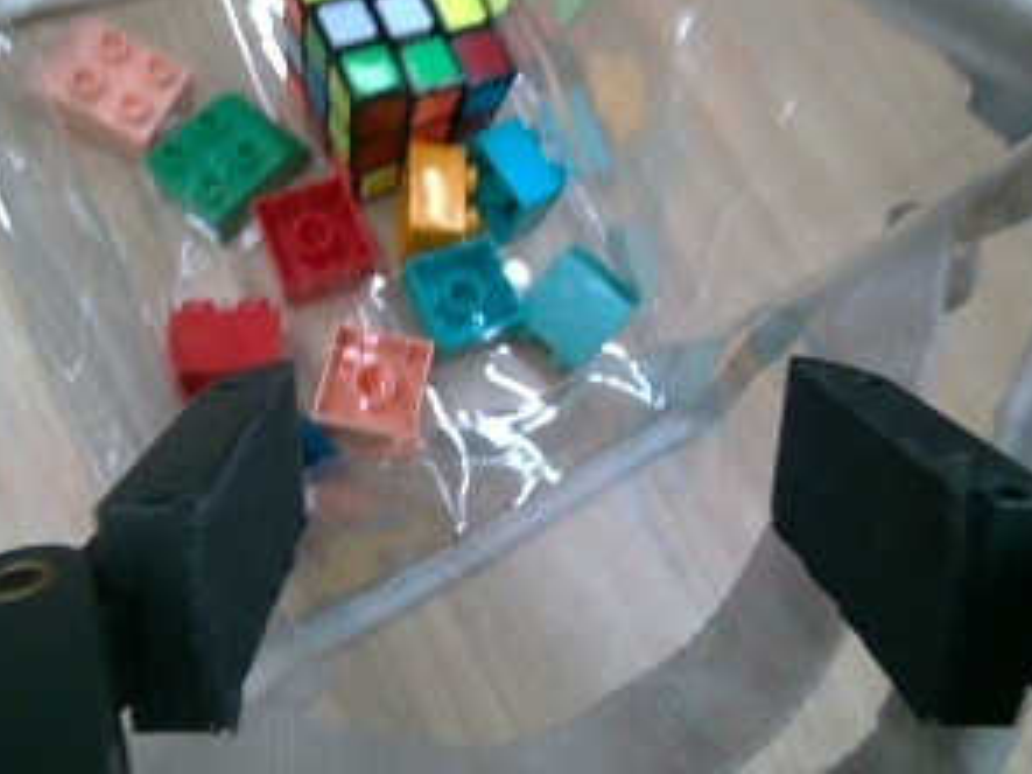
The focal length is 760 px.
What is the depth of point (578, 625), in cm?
25.1
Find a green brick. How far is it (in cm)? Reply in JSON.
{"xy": [225, 159], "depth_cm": 24.8}
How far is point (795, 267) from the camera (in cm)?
31.5
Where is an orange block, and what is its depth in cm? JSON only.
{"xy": [113, 82], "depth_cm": 24.6}
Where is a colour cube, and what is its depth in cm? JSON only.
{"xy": [400, 64], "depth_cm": 22.8}
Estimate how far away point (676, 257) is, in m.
0.30
